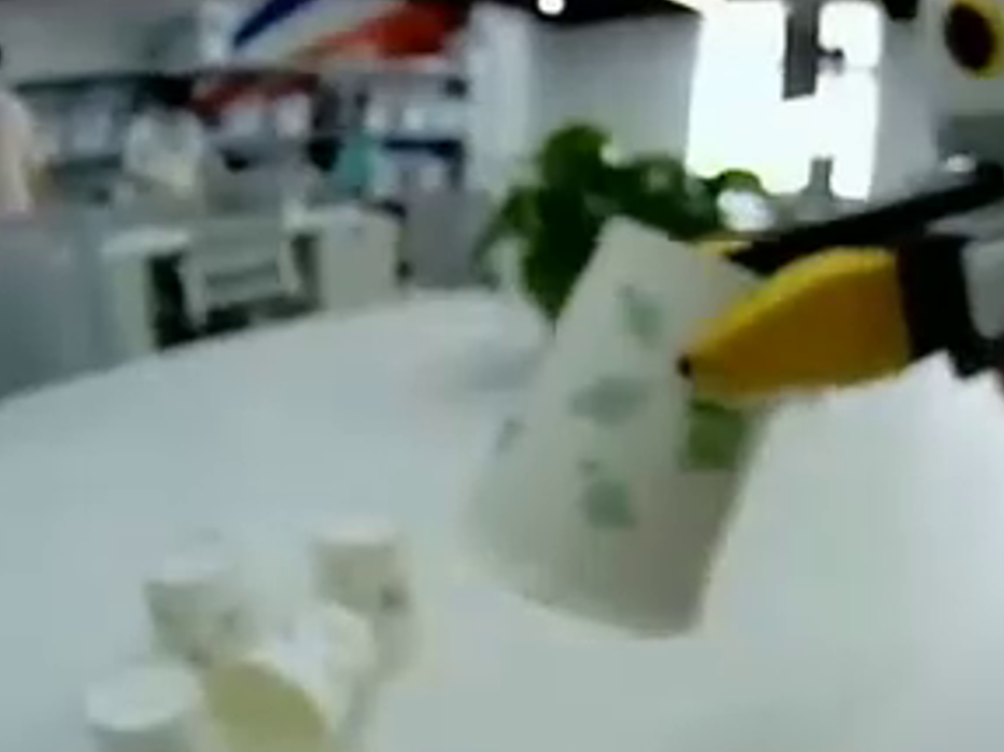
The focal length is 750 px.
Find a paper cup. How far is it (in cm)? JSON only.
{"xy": [606, 491], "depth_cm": 15.9}
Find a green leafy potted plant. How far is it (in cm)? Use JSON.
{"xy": [582, 183], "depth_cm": 75.6}
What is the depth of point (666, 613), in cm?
16.5
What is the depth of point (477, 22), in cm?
555.3
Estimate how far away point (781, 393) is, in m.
0.150
